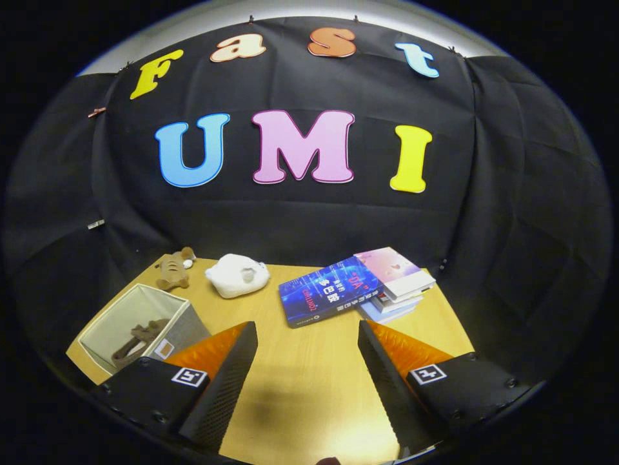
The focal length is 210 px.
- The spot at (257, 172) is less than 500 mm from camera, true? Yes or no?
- no
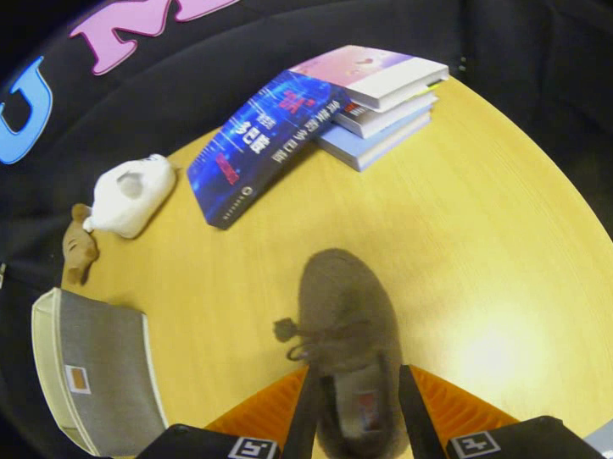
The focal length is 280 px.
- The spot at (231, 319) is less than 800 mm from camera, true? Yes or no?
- yes
